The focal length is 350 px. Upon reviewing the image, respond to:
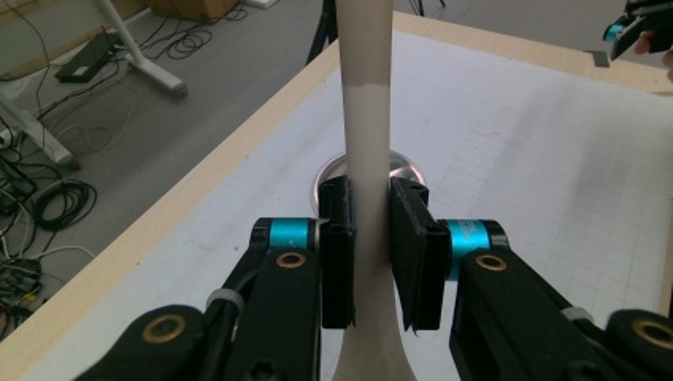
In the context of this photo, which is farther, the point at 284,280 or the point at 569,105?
the point at 569,105

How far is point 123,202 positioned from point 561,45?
2.039m

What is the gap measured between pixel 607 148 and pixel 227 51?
1.844 meters

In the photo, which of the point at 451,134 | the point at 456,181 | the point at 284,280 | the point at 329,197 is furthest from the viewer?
the point at 451,134

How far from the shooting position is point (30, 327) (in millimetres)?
385

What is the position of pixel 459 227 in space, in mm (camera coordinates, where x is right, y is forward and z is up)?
(29, 82, -9)

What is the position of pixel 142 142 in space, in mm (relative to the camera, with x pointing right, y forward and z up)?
(-859, 1511, 213)

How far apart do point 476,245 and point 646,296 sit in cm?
39.1

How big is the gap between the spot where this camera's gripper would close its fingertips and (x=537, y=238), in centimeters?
35.3

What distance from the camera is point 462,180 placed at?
1.461ft

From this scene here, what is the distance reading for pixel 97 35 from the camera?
203.9 centimetres

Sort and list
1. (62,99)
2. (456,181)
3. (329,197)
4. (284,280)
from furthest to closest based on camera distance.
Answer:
(62,99), (456,181), (329,197), (284,280)

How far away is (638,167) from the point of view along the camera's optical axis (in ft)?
1.417

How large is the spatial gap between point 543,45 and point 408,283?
71.1 centimetres

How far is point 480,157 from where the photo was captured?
0.465 meters

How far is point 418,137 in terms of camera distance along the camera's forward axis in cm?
49.8

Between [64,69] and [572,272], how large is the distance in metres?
2.430

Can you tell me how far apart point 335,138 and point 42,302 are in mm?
1186

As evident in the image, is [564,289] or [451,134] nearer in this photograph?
[564,289]

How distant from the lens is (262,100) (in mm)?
1591

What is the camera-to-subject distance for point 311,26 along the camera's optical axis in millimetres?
1937

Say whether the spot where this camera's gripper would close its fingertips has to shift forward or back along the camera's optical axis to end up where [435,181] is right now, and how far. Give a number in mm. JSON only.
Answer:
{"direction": "forward", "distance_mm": 335}

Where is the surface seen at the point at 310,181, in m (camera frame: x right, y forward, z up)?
(-0.036, 0.469, 0.012)

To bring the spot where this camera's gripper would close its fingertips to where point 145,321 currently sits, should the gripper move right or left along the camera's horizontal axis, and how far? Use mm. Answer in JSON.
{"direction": "left", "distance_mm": 41}

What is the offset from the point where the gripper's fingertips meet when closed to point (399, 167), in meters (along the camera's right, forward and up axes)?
(0.074, 0.347, 0.038)

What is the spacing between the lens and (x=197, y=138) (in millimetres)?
1483
